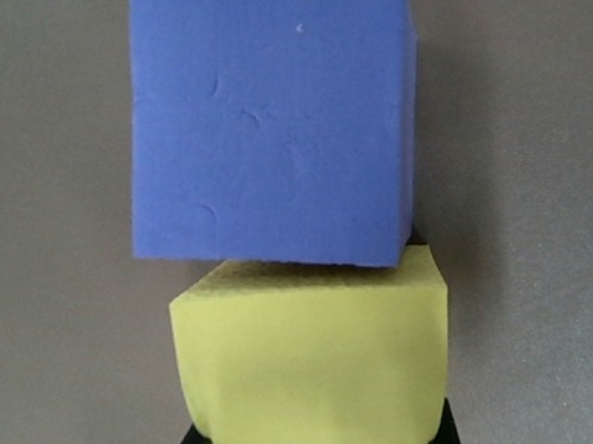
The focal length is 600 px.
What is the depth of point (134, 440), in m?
0.204
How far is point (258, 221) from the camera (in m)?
0.121
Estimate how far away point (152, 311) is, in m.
0.199
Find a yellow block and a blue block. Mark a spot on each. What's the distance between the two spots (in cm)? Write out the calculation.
Yellow block: pixel (311, 368), depth ≈ 12.4 cm
Blue block: pixel (275, 94), depth ≈ 11.8 cm
Offset across the image ≈ 5.7 cm
Depth offset = 12.4 - 11.8 = 0.6 cm
Straight-line distance = √(offset across the image² + depth offset²) = √(5.7² + 0.6²) = 5.7 cm
